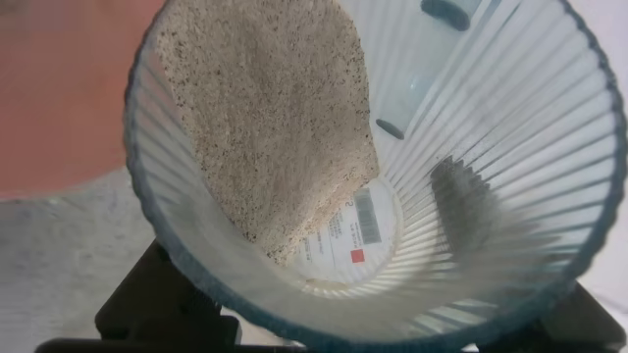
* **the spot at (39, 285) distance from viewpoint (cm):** 18.4
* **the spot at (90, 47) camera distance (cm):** 12.6
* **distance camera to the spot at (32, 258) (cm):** 17.3
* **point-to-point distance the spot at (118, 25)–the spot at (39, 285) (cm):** 15.8
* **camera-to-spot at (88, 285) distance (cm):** 21.8
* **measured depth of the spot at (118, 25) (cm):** 12.9
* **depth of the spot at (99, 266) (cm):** 21.9
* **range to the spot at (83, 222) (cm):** 19.2
